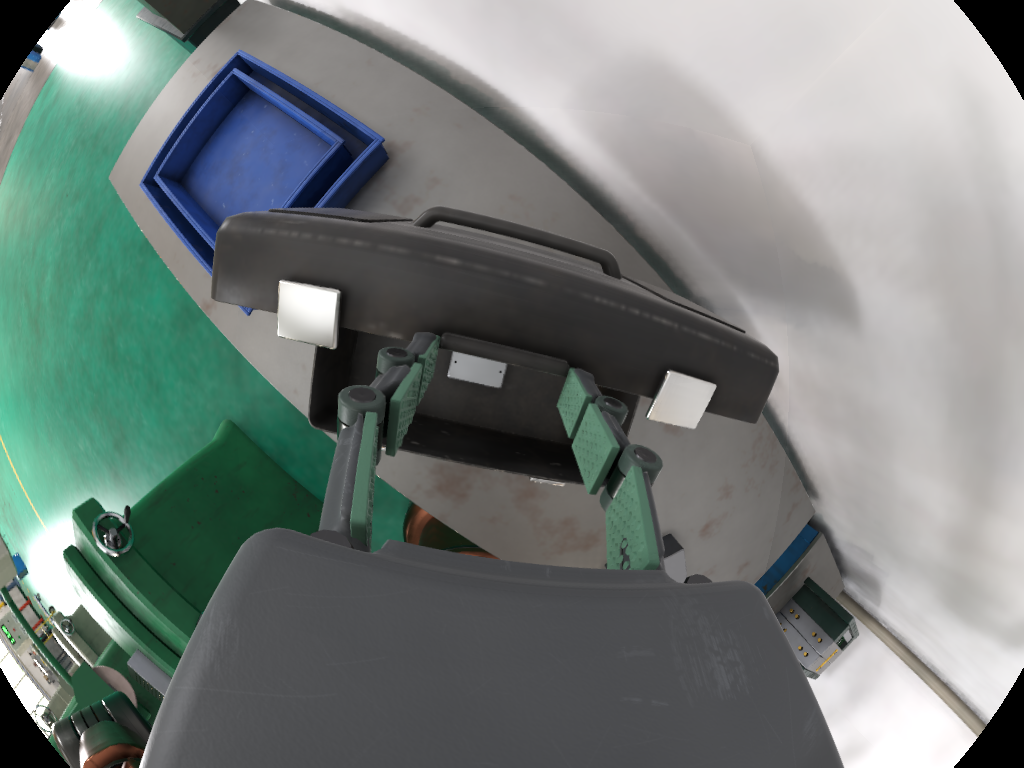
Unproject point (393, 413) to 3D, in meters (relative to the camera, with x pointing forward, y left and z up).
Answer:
(0.113, 0.040, -0.010)

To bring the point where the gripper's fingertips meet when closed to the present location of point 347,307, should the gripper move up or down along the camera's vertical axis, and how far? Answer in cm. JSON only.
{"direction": "up", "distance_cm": 4.3}

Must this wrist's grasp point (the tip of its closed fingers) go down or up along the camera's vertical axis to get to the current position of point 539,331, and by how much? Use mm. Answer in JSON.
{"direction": "up", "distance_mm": 29}

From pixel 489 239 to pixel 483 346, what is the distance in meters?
0.139

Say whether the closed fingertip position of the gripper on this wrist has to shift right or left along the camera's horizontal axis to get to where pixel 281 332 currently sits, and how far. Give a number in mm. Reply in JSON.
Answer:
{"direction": "left", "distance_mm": 125}

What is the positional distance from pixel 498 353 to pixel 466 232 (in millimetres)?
173

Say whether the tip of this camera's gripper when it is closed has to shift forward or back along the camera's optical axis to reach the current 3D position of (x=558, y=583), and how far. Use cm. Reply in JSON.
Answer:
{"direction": "back", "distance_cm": 12.2}

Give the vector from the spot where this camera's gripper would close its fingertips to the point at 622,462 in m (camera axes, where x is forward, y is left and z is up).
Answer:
(-0.050, -0.045, -0.026)

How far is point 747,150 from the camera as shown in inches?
8.44

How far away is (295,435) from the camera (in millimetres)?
1241

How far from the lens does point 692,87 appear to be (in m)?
0.197

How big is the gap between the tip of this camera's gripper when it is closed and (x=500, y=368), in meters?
0.336

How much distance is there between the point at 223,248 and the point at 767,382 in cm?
36.4

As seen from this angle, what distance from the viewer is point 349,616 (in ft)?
0.103

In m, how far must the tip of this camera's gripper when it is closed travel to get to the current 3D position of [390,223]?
0.145

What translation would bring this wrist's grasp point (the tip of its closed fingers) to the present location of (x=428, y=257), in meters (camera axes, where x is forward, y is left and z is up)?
(-0.005, 0.037, 0.065)

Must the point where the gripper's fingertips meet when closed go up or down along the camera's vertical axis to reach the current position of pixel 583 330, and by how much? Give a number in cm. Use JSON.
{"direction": "up", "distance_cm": 3.0}

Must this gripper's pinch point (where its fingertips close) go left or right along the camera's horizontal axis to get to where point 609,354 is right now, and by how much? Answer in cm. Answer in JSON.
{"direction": "right", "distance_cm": 5.9}

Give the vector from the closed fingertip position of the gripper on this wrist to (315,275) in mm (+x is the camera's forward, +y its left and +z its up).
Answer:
(-7, 100, 60)

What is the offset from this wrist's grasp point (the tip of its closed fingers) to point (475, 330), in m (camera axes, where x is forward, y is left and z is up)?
(0.010, 0.014, 0.030)
